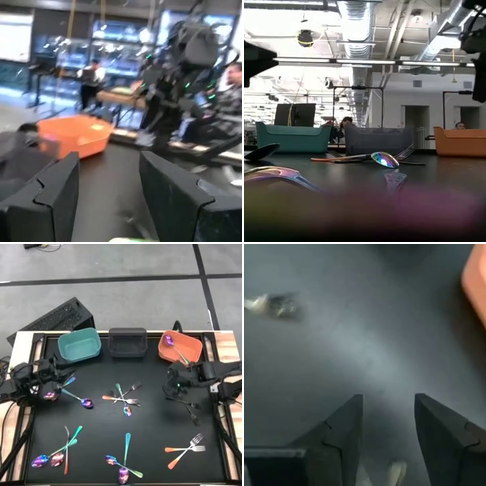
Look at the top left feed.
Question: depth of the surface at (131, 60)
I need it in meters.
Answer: around 4.266 m

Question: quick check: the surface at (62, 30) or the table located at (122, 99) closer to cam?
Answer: the table located at (122, 99)

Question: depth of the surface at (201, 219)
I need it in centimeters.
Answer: around 6.1 cm

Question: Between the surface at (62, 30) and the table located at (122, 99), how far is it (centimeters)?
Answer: around 295.9 cm

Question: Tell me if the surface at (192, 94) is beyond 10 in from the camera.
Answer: yes

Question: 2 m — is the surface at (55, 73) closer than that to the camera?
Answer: no

